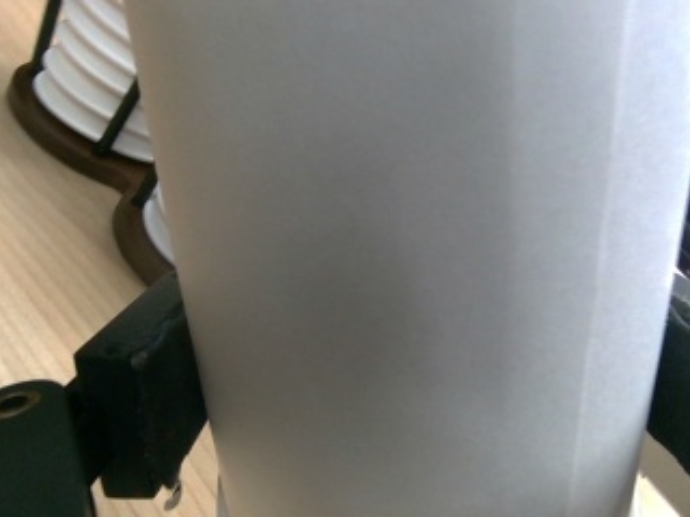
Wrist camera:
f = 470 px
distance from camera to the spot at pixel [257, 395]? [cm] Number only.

6.1

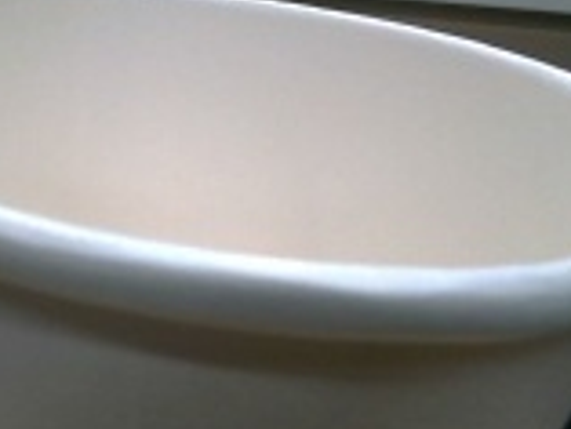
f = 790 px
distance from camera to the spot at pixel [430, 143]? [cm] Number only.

9.9

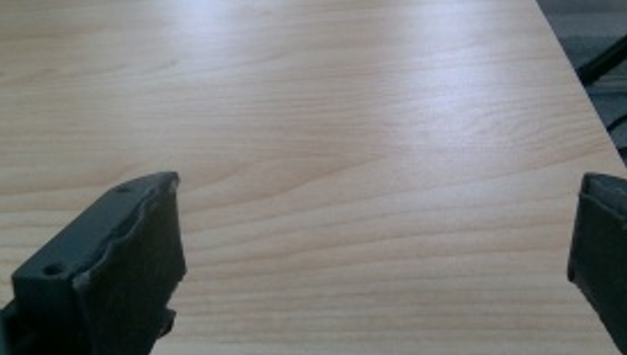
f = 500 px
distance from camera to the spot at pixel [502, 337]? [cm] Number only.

13.6

